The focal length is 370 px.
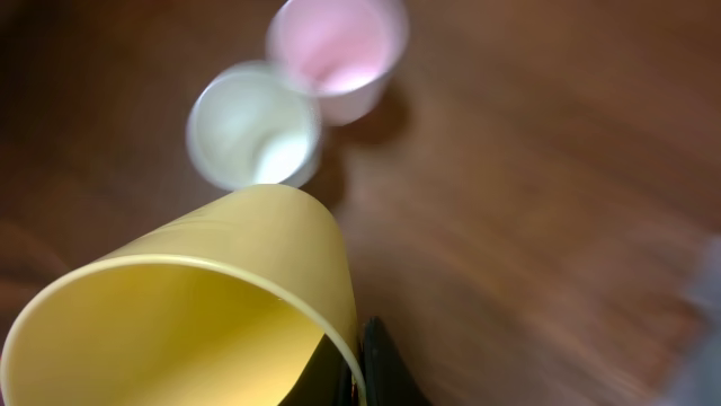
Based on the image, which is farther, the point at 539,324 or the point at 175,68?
the point at 175,68

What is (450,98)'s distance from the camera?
312mm

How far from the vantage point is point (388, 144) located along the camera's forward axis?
1.010 feet

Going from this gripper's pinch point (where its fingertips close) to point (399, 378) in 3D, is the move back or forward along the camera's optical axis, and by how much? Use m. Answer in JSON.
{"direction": "back", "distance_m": 0.033}

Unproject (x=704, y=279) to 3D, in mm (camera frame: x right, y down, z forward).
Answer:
(272, 59, 286)

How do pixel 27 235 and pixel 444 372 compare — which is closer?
pixel 444 372

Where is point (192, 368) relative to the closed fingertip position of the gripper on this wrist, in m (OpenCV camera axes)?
(-0.057, 0.022, 0.028)

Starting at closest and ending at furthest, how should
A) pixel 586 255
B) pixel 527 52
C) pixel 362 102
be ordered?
pixel 362 102
pixel 586 255
pixel 527 52

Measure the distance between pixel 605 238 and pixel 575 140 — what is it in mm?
84

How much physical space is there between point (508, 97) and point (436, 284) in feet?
0.556

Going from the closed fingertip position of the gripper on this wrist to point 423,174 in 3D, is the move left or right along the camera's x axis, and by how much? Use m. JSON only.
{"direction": "right", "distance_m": 0.052}

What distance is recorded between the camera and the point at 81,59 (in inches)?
12.76

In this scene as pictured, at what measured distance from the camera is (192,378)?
0.397 feet

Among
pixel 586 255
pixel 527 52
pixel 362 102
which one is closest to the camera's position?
pixel 362 102

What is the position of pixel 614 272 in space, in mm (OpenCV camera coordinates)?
(202, 55, 289)

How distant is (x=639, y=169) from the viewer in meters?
0.300

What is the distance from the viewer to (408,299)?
0.953 ft

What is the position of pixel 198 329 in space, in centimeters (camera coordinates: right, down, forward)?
(-5.9, 4.6, 13.3)

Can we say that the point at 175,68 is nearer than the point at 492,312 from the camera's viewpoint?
No

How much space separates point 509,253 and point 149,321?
0.257m

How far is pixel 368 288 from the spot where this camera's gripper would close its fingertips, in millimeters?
200

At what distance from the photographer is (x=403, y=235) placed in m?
0.297

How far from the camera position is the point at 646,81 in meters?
0.310

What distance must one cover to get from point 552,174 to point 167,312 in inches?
11.51

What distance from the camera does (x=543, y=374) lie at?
28.0 cm

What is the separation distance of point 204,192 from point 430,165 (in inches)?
7.50

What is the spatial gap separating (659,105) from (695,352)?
20.0 cm
